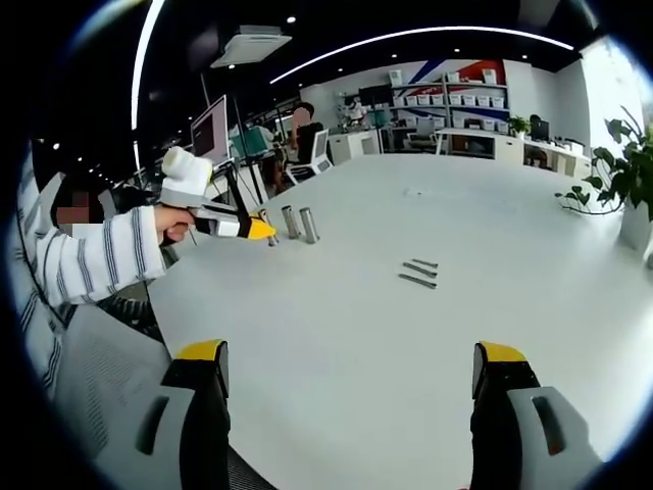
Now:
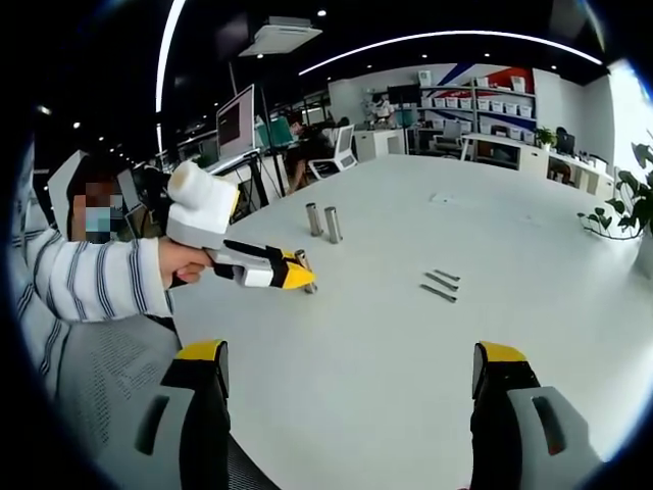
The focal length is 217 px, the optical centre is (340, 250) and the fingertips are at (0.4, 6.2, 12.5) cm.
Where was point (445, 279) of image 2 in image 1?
[423, 267]
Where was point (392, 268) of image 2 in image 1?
[370, 262]
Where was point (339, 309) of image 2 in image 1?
[321, 305]
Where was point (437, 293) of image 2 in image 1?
[416, 281]
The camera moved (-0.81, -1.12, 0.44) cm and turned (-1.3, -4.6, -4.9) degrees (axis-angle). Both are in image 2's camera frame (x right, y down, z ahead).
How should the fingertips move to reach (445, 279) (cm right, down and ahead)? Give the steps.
In image 1: (423, 267)
Lens distortion: small
Corrected for the turn = (423, 267) rotated by (1.3, 4.6, 4.9) degrees = (442, 271)
Disparity in y = 271 - 279 = -8 px, too small to triangulate
Estimated depth ~ 26.9 cm
Right of the camera ~ 14.3 cm
Down from the camera ~ 4.0 cm
Offset = (right, down, depth) - fingertips = (14.3, 4.0, 26.9) - (0.4, 6.2, 12.5) = (13.9, -2.2, 14.4) cm
Between the fingers? no
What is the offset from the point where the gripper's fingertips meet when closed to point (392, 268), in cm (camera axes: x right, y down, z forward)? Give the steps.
In image 1: (370, 262)
Lens distortion: small
Corrected for the turn = (370, 262) rotated by (1.3, 4.6, 4.9) degrees = (387, 261)
Disparity in y = 261 - 268 = -7 px, too small to triangulate
Estimated depth ~ 30.9 cm
Right of the camera ~ 7.6 cm
Down from the camera ~ 2.7 cm
Offset = (right, down, depth) - fingertips = (7.6, 2.7, 30.9) - (0.4, 6.2, 12.5) = (7.2, -3.5, 18.4) cm
Between the fingers? no
